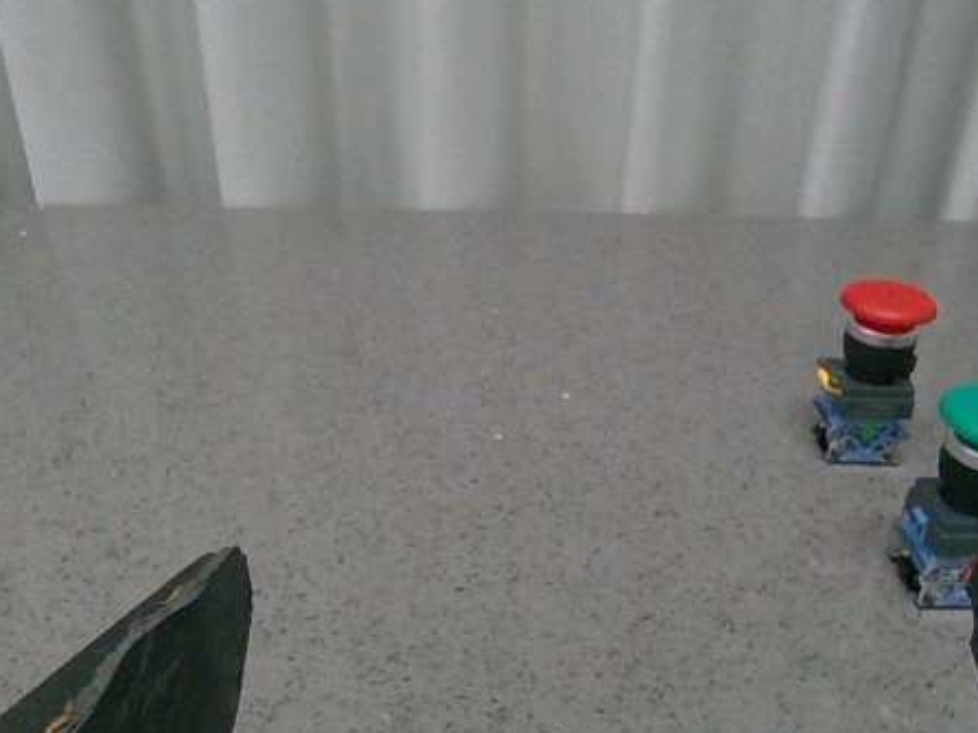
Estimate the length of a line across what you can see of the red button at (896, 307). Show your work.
Actual size ≈ 3.5 cm
Endpoints: (847, 307), (935, 307)
Size in the image = 935 − 847 = 88 px
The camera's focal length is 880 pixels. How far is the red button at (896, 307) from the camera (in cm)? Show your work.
Distance from the camera = focal length × actual size ÷ size in the image = 880 × 3.5 ÷ 88 = 35.0 cm
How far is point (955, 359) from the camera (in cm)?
47.5
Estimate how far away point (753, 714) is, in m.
0.267
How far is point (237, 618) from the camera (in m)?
0.095
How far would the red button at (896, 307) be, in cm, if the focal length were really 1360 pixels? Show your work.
Distance from the camera = focal length × actual size ÷ size in the image = 1360 × 3.5 ÷ 88 = 54.1 cm
